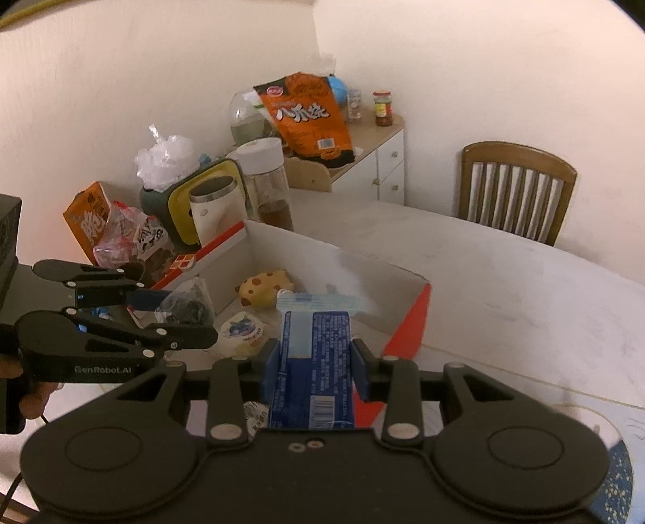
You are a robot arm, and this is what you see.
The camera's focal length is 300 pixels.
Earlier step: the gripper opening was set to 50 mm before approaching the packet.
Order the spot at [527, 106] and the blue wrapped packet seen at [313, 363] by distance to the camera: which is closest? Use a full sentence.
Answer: The nearer to the camera, of the spot at [527, 106] and the blue wrapped packet seen at [313, 363], is the blue wrapped packet seen at [313, 363].
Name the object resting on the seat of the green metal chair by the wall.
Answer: The chair is brown, not green metal, and its seat is hidden.
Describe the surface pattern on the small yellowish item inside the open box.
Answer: It has dark brownish spots scattered over its yellowish surface.
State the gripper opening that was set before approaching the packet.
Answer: 50 mm
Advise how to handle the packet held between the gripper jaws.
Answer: Grip it gently to avoid crushing it.
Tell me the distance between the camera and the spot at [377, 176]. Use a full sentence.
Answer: The distance between the lens and the spot at [377, 176] is 91.7 centimetres.
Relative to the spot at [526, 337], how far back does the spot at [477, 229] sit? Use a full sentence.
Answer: Subtracting the depth of the spot at [526, 337] from that of the spot at [477, 229] gives 18.1 centimetres.
